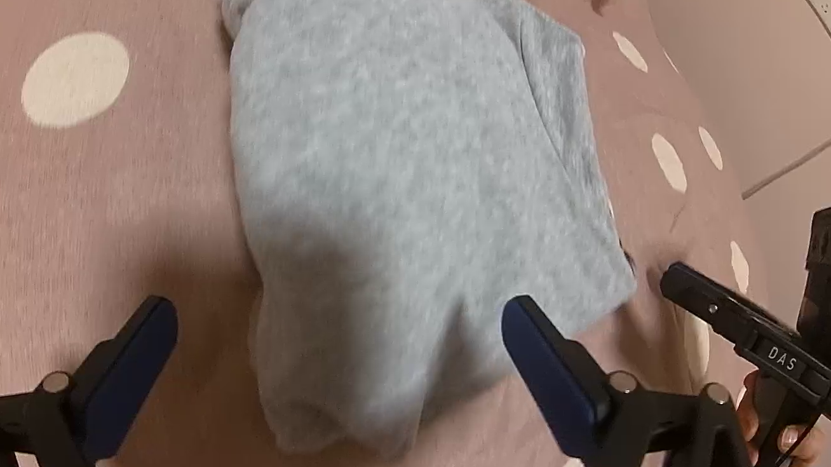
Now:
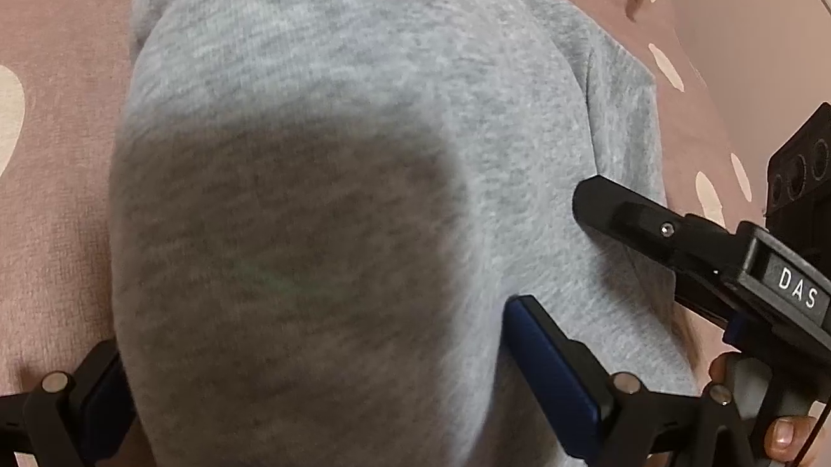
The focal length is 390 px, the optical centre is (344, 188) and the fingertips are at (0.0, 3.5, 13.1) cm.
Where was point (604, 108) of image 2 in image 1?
[536, 60]
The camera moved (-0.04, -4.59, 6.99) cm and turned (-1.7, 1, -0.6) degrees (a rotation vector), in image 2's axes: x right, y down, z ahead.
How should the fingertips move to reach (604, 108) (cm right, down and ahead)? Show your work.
Match in image 1: (536, 60)
Lens distortion: too large to triangulate
Depth by eye ≈ 13.7 cm
Right of the camera ≈ 11.1 cm
Down from the camera ≈ -3.4 cm
Offset = (right, down, depth) − fingertips = (11.1, -3.4, 13.7) − (0.0, 3.5, 13.1) = (11.1, -6.9, 0.6) cm
Is that point where the fingertips would close? no
